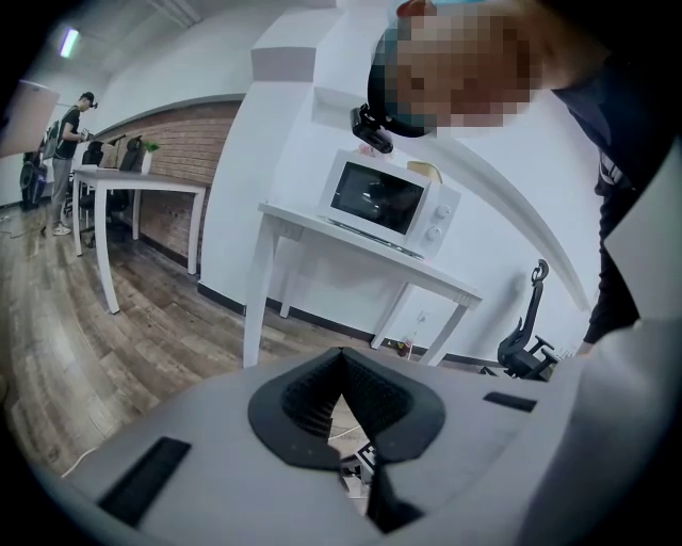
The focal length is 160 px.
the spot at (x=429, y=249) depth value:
47 centimetres
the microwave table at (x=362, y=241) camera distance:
41 centimetres
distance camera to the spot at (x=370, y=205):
49 centimetres
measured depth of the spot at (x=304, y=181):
90 centimetres
